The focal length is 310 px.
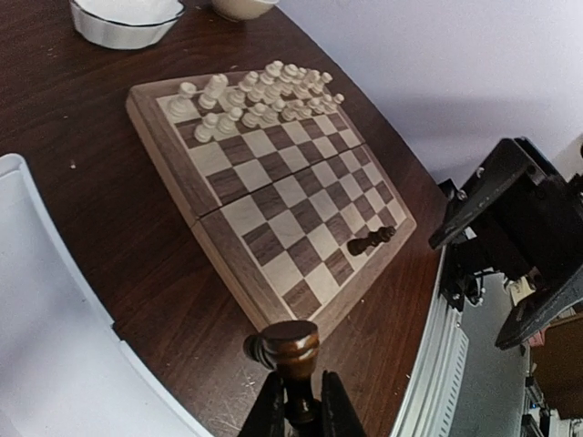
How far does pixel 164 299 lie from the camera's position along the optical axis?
0.694 ft

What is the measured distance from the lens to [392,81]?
57.9cm

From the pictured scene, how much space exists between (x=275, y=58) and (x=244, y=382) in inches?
17.28

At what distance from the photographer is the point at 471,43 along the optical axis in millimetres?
452

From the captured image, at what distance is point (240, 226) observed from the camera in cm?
24.9

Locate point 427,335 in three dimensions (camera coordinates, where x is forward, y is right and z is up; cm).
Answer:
(38.8, 17.9, -15.1)

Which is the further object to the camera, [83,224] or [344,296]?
[344,296]

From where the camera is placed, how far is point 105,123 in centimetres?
22.8

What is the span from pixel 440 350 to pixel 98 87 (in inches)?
21.08

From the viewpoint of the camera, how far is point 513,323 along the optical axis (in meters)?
0.125

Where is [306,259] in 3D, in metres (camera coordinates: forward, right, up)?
(0.277, 0.006, -0.028)

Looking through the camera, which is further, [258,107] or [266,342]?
[258,107]

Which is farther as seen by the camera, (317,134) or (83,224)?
(317,134)

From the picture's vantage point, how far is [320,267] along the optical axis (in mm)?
284

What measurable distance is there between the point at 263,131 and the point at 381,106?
41.7 centimetres

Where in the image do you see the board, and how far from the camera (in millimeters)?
(273, 196), 282 millimeters

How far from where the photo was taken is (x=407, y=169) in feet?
1.760

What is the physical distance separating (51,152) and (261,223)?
0.638 feet
